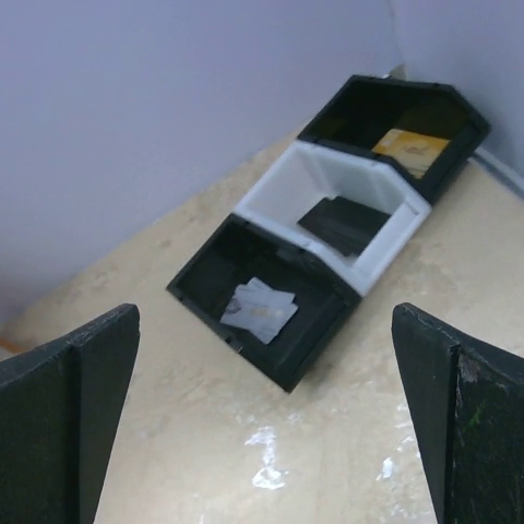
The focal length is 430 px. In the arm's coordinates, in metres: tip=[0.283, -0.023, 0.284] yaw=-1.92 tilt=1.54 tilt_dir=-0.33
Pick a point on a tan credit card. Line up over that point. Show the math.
Tan credit card: pixel (415, 150)
Spot straight below the gripper: (421, 469)
Offset right in the picture ≈ 0.069 m
Offset up in the picture ≈ 0.356 m
Picture right, in the arm's axes = (cos(yaw), sin(yaw)) = (cos(-1.92), sin(-1.92)) = (-0.342, -0.940)
Picture up, in the arm's axes = (-sin(yaw), cos(yaw)) = (0.940, -0.342)
Move = offset right × picture right + offset up × picture up = 0.069 × (-0.342, -0.940) + 0.356 × (0.940, -0.342) = (0.311, -0.187) m
New position = tip + move = (0.283, -0.023) + (0.311, -0.187) = (0.594, -0.210) m
Length of the move = √(0.311² + (-0.187)²) = 0.363 m
Lined up before moving (within 0.02 m)? 0.363 ≥ 0.02, so no
